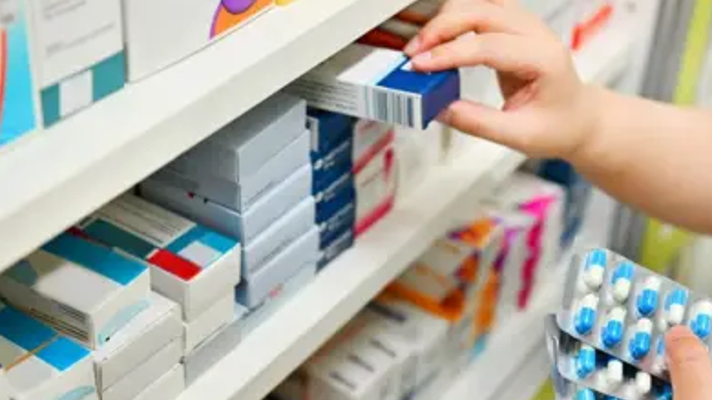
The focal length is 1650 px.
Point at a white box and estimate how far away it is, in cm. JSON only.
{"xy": [77, 287], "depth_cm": 90.0}
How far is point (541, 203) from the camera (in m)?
1.408
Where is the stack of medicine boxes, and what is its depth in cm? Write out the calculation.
Pixel: (252, 196)
Opposite edges: (230, 123), (280, 294)
Apparent size = √((280 - 230)² + (294 - 123)²) = 178 px
Physical size ≈ 10.6 cm
Depth = focal length × physical size / apparent size = 1650 × 10.6 / 178 = 98.3 cm
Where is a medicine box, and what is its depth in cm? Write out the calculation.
Pixel: (378, 86)
Opposite edges: (293, 83), (459, 95)
Apparent size = √((459 - 293)² + (95 - 83)²) = 166 px
Physical size ≈ 9.9 cm
Depth = focal length × physical size / apparent size = 1650 × 9.9 / 166 = 98.4 cm
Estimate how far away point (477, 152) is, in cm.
123.4
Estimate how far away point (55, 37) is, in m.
0.804
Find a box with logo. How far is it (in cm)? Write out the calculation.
Pixel: (170, 251)
Opposite edges: (99, 209), (232, 287)
Apparent size = √((232 - 99)² + (287 - 209)²) = 154 px
Physical size ≈ 9.0 cm
Depth = focal length × physical size / apparent size = 1650 × 9.0 / 154 = 96.4 cm
